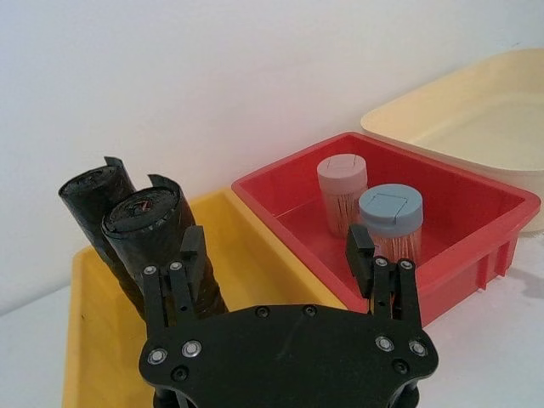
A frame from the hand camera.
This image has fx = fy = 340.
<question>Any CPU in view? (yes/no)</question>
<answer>no</answer>
